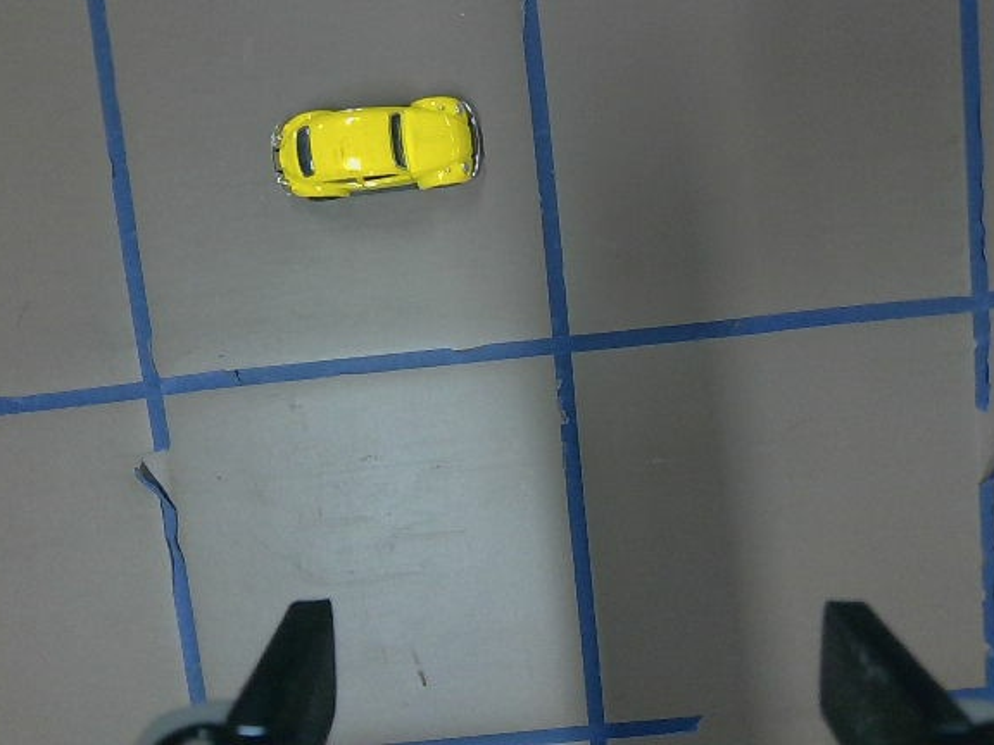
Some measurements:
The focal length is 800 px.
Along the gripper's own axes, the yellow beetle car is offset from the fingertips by 10.9 centimetres to the left, 12.5 centimetres up and 28.0 centimetres forward.
